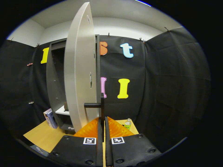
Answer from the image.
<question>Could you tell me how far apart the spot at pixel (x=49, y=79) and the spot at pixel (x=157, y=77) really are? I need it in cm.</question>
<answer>97.5cm</answer>
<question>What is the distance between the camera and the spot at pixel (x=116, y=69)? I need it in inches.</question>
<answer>34.0in</answer>
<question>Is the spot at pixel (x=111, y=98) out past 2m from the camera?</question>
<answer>No</answer>
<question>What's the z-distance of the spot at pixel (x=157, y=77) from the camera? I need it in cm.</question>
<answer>72.5cm</answer>
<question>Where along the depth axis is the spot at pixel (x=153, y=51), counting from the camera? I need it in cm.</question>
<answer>73.3cm</answer>
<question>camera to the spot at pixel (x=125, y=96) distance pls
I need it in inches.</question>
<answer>36.1in</answer>
